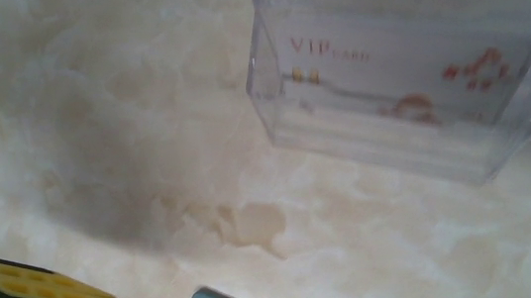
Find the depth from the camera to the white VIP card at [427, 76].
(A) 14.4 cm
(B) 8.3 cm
(A)
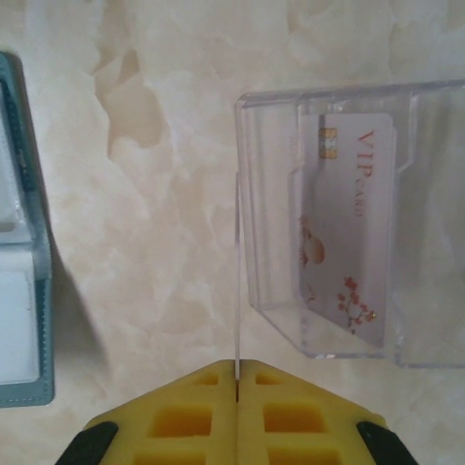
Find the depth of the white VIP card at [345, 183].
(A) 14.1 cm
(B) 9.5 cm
(A)
